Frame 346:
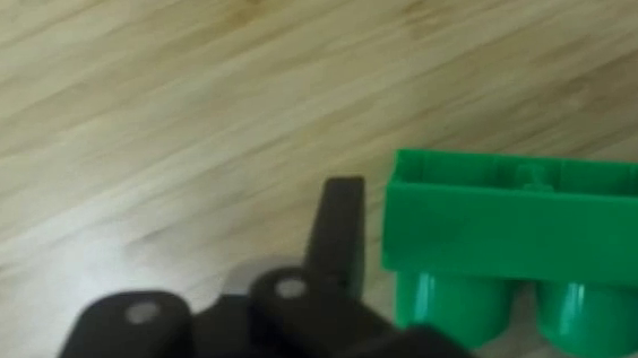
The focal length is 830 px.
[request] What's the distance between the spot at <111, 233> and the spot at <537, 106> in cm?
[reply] 10.2 cm.
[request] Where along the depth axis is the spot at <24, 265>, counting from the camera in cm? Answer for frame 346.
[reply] 20.6 cm.
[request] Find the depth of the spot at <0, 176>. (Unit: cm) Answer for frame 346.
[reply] 20.4 cm.
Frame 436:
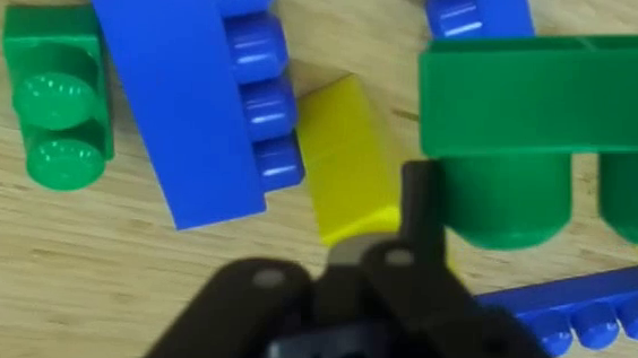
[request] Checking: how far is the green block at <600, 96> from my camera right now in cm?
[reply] 12.9 cm.
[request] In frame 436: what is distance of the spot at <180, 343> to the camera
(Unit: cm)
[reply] 10.6 cm.
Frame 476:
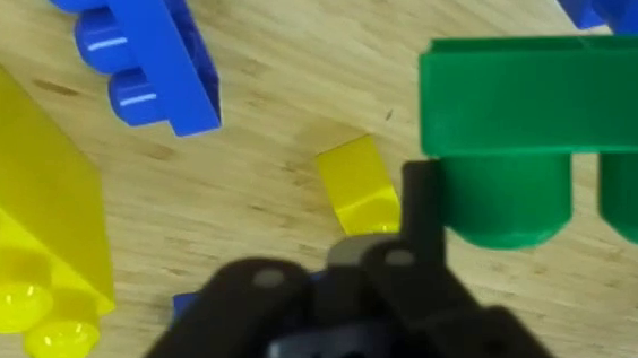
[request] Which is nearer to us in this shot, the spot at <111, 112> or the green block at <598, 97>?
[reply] The green block at <598, 97>.
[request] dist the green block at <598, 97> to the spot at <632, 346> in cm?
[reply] 67.2 cm.
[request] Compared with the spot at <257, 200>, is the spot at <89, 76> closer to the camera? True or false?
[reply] True.
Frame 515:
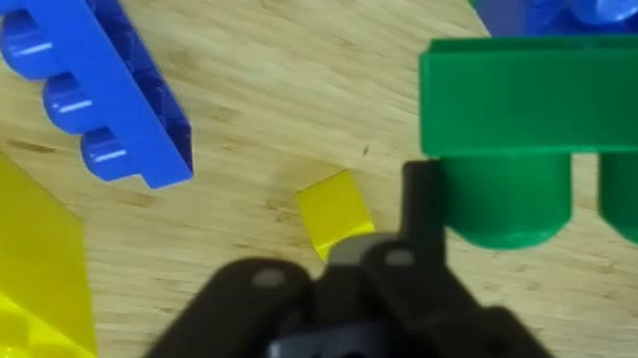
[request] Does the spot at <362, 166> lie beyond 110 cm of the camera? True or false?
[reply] False.
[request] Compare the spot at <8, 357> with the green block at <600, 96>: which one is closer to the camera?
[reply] The green block at <600, 96>.
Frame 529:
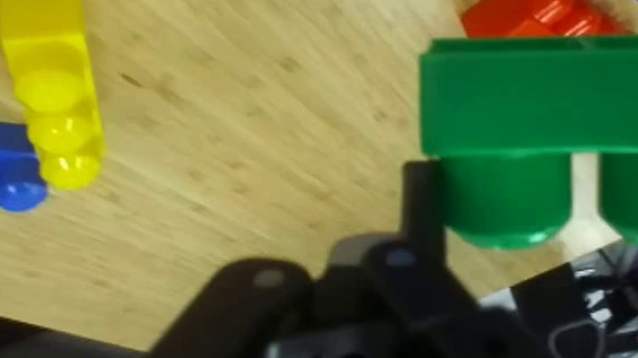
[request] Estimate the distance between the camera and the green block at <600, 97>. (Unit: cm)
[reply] 13.7 cm.
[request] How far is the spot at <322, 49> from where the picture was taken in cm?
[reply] 45.2 cm.
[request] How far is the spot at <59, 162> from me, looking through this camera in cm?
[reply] 39.8 cm.
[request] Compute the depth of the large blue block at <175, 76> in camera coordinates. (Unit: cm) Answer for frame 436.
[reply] 29.7 cm.
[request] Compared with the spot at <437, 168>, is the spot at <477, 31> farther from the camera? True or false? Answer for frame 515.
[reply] True.
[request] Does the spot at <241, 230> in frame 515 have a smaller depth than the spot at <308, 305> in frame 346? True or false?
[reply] False.
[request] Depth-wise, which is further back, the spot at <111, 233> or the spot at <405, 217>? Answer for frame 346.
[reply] The spot at <111, 233>.
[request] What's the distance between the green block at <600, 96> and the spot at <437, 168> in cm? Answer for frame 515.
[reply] 3.3 cm.
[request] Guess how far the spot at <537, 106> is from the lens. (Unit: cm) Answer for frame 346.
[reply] 18.3 cm.
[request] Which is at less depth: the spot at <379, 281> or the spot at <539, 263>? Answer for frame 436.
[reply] The spot at <379, 281>.
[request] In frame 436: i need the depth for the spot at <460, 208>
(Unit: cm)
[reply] 14.6 cm.
